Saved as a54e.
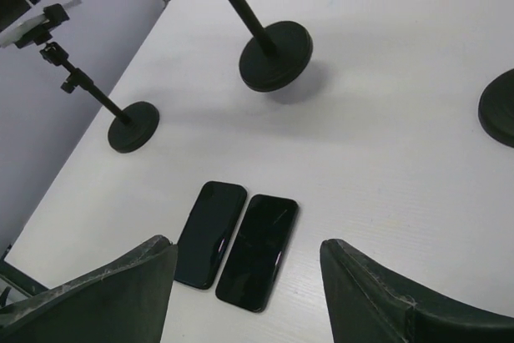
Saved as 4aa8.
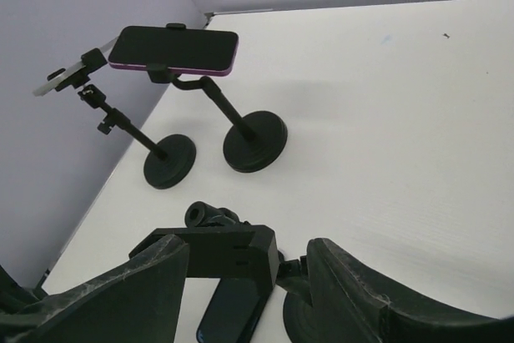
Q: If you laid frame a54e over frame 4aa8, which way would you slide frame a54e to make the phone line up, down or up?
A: up
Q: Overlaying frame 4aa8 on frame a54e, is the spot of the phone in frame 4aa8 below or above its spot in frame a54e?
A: above
